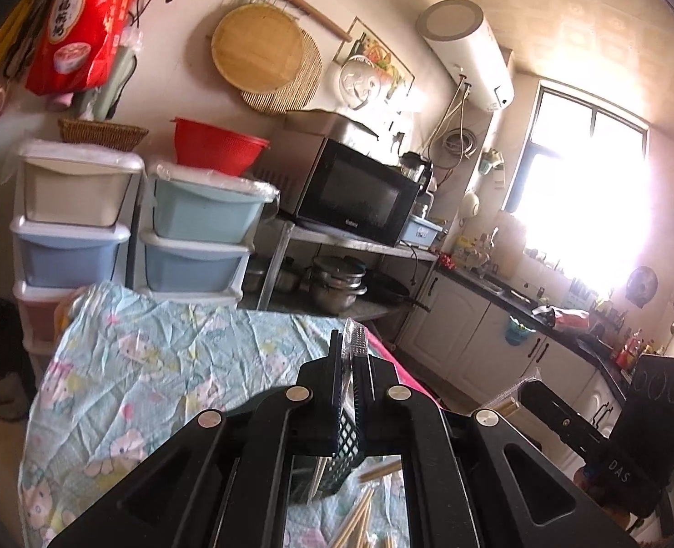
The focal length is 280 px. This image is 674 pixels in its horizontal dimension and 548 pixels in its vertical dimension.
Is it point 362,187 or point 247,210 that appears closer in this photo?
point 247,210

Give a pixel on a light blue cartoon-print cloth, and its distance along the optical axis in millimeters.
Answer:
[161,357], 411 millimeters

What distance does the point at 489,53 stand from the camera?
3.444 ft

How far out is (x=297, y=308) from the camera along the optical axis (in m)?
1.111

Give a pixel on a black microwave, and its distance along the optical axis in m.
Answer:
(352,193), 0.850 m

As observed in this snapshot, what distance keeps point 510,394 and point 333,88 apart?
1.263m

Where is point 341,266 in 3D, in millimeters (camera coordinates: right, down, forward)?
(18, -32, 1204)

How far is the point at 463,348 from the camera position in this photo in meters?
1.543

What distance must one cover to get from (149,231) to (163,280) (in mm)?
135

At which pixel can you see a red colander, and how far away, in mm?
(218, 145), 583 mm

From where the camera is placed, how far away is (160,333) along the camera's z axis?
0.461 meters

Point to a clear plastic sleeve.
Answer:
(354, 343)

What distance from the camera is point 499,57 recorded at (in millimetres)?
1109

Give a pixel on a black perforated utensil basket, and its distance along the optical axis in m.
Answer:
[343, 461], 0.267 m

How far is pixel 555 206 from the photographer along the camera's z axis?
1664 mm

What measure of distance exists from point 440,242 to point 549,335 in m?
0.938

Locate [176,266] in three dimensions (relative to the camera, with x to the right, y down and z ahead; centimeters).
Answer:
(-40.8, -1.8, 63.2)

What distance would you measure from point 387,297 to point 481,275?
80.4cm

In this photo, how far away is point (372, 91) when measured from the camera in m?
1.066

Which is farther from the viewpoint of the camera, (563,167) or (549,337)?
(563,167)

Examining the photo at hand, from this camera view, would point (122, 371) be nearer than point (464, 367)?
Yes

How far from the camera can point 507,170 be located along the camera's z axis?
180.2 cm
